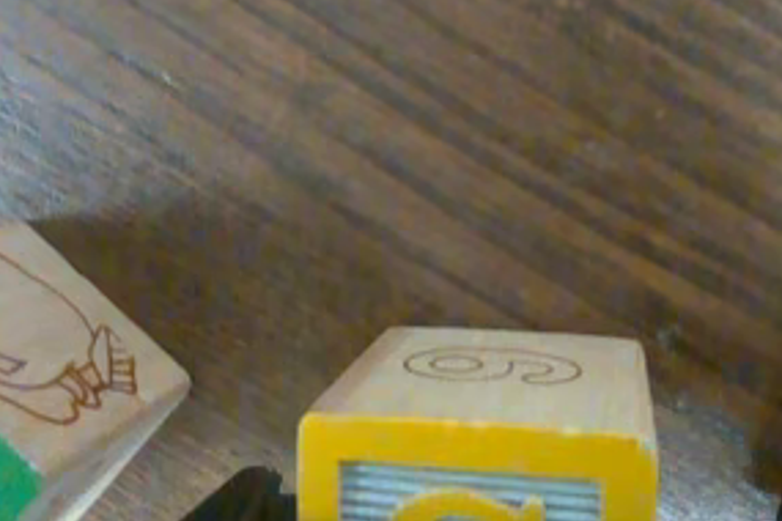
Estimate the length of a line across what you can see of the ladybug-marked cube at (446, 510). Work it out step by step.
Physical size ≈ 3.1 cm
Edges: (300, 510), (654, 510)
Size in the image = 654 − 300 = 354 px
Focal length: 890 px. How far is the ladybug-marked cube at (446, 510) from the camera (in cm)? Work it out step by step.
Depth = focal length × physical size ÷ size in the image = 890 × 3.1 ÷ 354 = 7.8 cm
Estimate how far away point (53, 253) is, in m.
0.109
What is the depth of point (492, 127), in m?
0.103
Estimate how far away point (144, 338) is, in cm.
10.9
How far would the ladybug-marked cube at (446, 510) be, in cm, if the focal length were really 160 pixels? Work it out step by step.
Depth = focal length × physical size ÷ size in the image = 160 × 3.1 ÷ 354 = 1.4 cm
